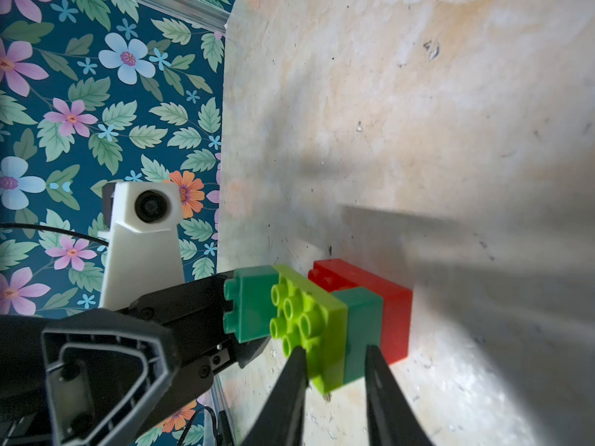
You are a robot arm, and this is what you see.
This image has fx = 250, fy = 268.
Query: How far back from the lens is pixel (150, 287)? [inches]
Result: 6.7 inches.
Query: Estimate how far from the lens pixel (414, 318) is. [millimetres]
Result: 104 millimetres.
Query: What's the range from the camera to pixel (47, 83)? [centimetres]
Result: 52.4 centimetres.
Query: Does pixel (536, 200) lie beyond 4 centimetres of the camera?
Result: Yes.
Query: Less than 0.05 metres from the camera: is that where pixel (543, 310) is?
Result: No.
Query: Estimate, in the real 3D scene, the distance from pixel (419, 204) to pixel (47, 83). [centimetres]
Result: 70.2 centimetres.
